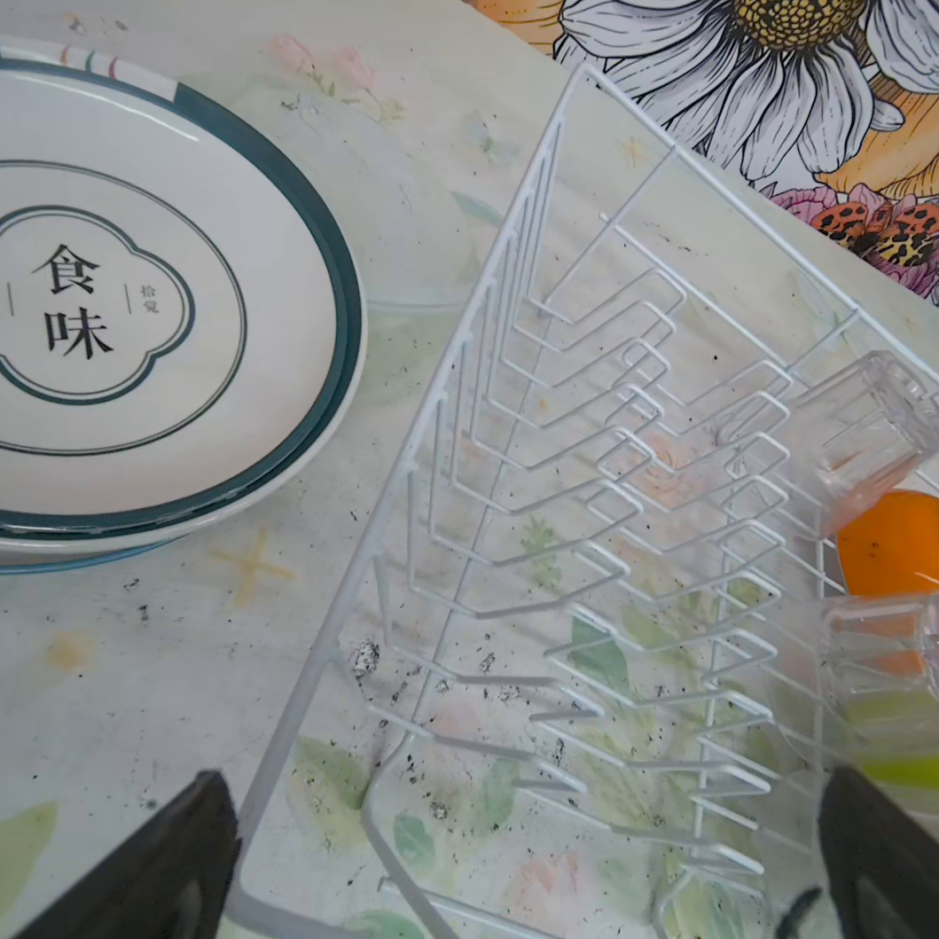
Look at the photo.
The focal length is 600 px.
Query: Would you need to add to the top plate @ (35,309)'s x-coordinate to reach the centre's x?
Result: yes
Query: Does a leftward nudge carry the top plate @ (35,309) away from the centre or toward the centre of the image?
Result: away from the centre
